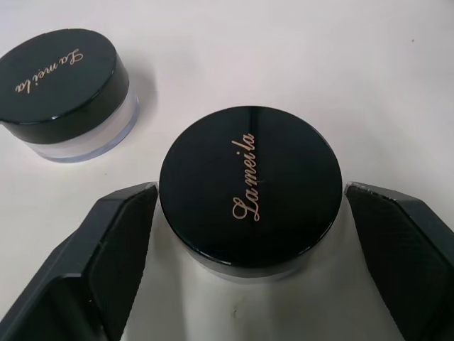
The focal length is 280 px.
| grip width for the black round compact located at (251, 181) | 5 centimetres |
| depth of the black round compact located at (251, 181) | 8 centimetres |
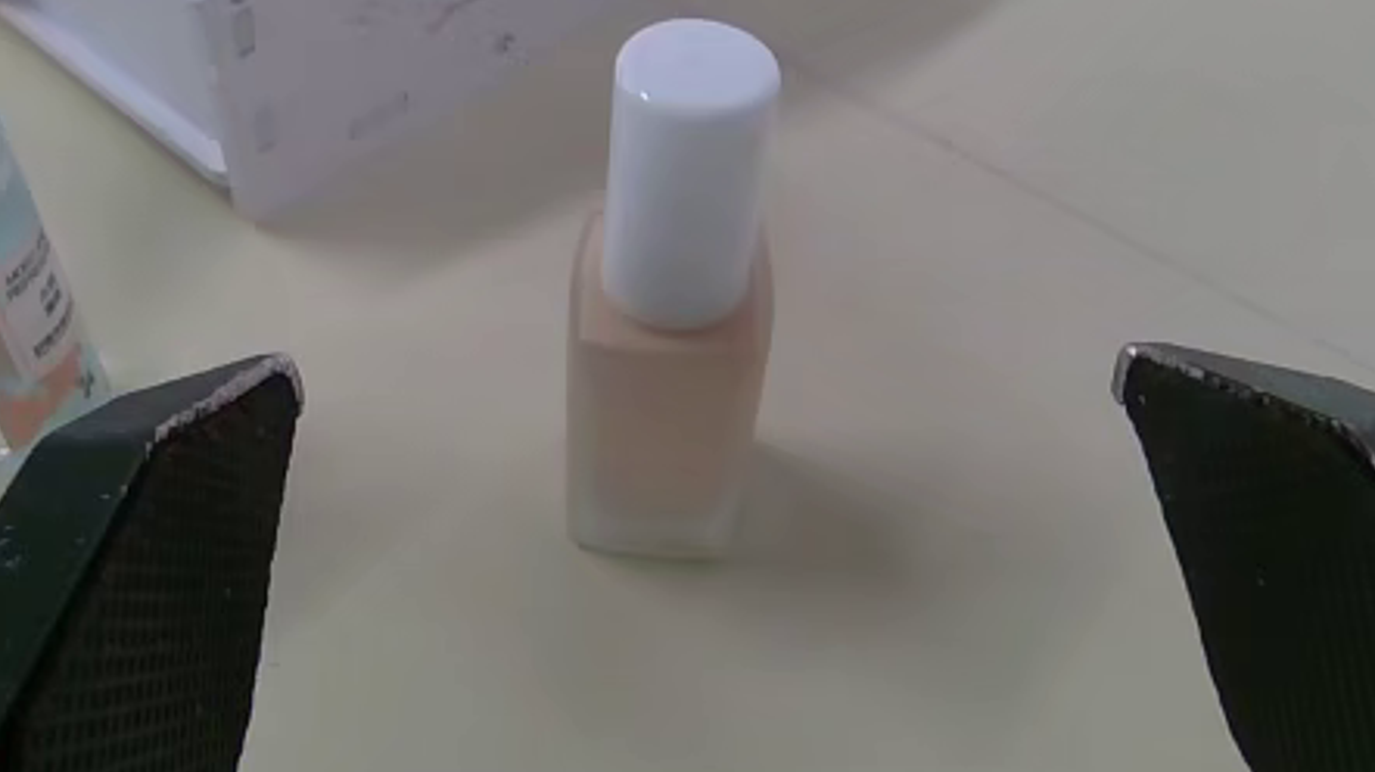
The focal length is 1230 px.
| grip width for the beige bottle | 3 centimetres |
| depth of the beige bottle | 19 centimetres |
